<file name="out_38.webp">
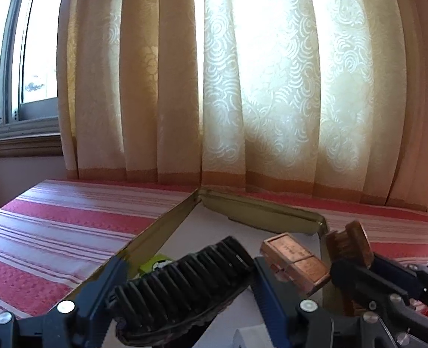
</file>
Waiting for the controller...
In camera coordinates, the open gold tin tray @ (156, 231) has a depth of 9.4 in.
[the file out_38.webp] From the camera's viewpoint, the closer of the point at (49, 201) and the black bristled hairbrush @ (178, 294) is the black bristled hairbrush @ (178, 294).
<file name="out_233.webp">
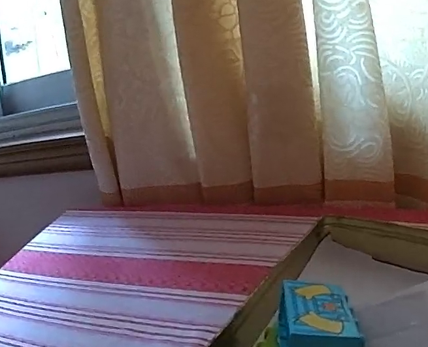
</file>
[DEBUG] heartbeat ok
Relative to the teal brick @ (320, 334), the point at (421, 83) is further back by 10.2 in.
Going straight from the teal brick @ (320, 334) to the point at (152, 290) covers 8.8 in.
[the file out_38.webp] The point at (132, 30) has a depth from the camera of 14.1 in.
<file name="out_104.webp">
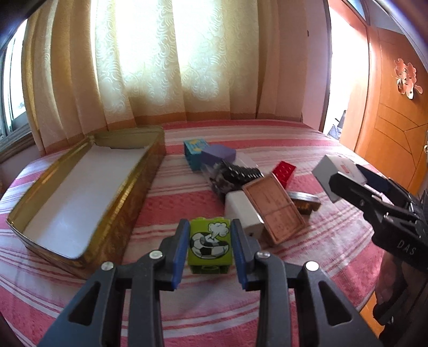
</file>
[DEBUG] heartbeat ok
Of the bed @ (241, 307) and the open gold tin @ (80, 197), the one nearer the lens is the bed.
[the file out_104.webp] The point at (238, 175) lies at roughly 7.1 in from the camera.
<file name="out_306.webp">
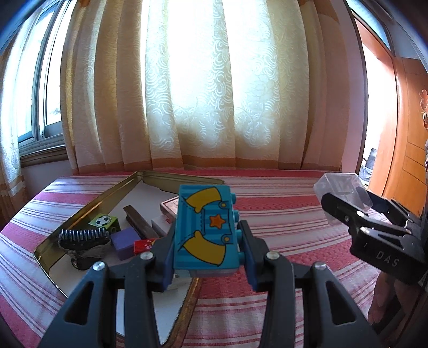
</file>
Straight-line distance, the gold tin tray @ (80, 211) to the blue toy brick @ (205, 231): 8.4 in.
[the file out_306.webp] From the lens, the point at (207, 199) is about 4.4 in away.
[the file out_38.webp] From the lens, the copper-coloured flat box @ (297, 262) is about 7.6 in away.
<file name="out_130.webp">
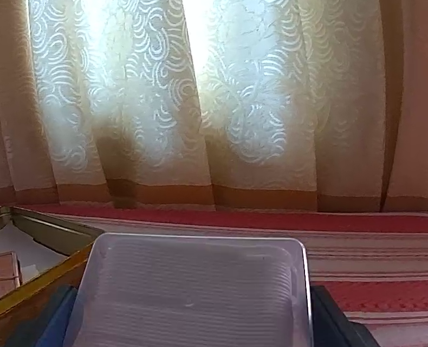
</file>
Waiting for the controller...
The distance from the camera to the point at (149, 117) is 17.8 in.
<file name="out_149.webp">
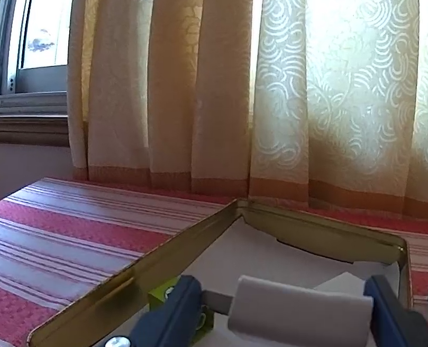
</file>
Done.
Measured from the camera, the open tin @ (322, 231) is 13.0 in away.
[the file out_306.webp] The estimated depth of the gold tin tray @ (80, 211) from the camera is 7.4 in.
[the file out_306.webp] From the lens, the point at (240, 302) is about 5.5 in away.
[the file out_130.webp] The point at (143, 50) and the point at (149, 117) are 3.7 in apart.
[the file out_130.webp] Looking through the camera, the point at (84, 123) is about 18.1 in away.
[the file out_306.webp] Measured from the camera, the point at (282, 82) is 16.5 in away.
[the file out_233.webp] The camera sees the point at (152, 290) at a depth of 14.7 in.
